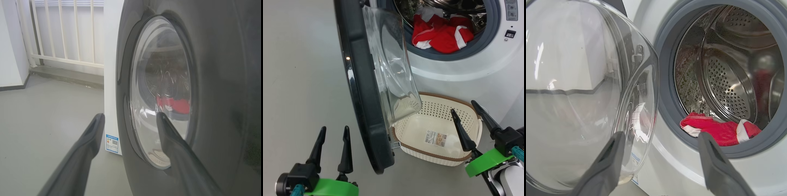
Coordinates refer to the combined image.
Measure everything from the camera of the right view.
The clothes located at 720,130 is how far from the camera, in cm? 42.6
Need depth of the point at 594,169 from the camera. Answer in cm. 7.4
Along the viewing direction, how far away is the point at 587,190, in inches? 2.5
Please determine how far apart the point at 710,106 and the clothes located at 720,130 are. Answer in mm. 318
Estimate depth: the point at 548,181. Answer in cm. 20.2
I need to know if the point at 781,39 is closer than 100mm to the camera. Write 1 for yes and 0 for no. 0
